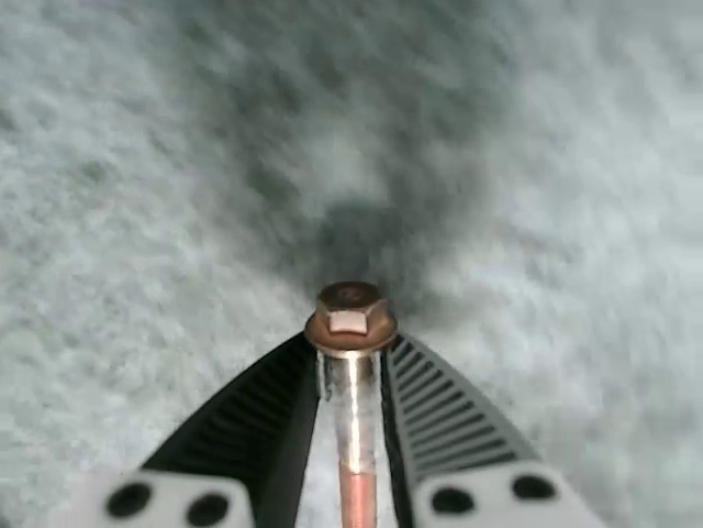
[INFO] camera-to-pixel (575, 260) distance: 11.3cm
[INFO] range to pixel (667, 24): 8.9cm
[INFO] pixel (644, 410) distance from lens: 13.2cm
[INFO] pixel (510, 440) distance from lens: 8.4cm
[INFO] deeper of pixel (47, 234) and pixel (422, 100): pixel (47, 234)
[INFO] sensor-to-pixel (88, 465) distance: 16.1cm
